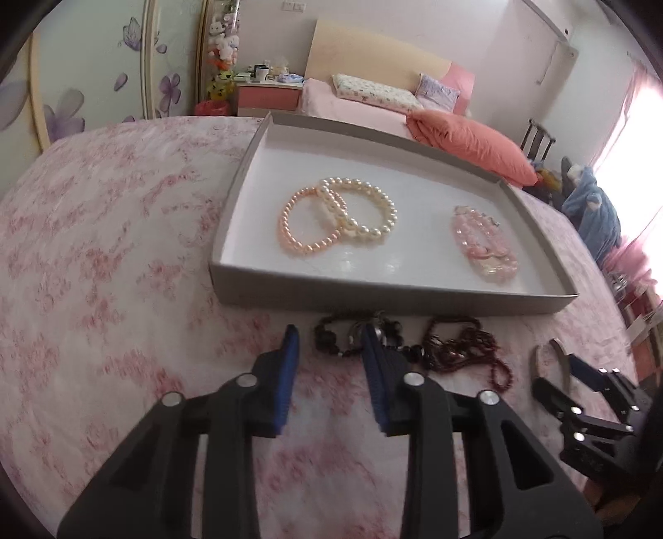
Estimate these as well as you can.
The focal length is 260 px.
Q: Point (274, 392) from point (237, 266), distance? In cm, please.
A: It comes to 5.7 cm.
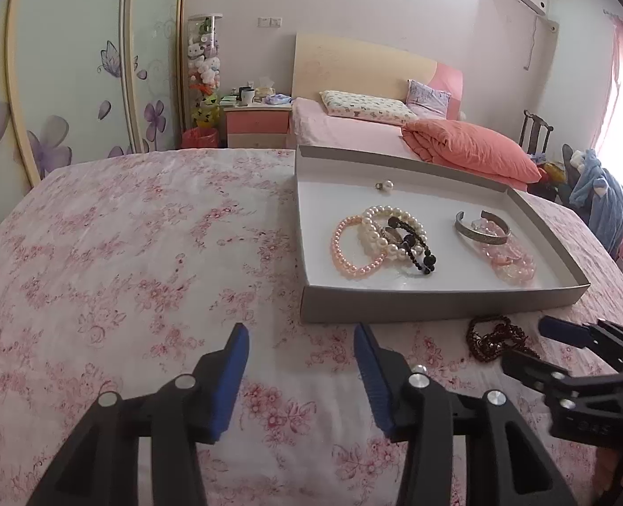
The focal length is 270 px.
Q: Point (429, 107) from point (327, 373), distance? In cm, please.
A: It comes to 233.5 cm.
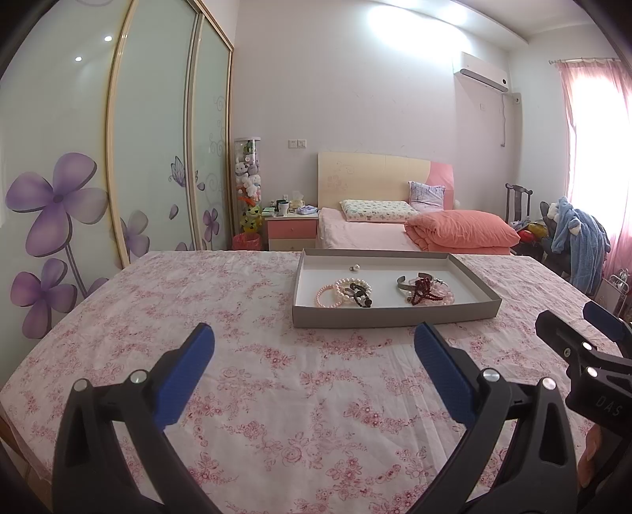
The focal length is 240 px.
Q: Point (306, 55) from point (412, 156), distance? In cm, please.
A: It comes to 154.6 cm.
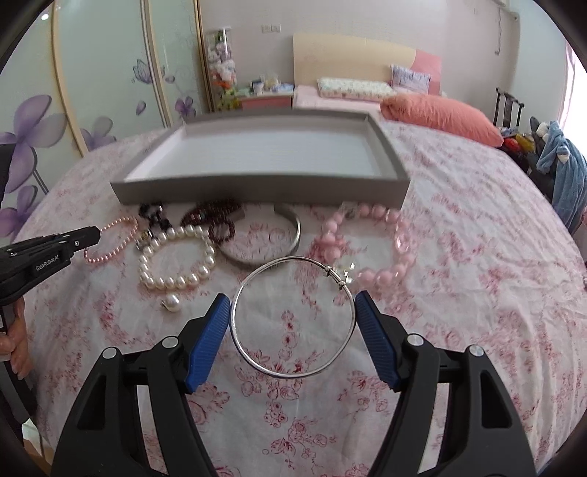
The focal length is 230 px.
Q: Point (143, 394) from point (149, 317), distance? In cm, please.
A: It comes to 5.9 cm.
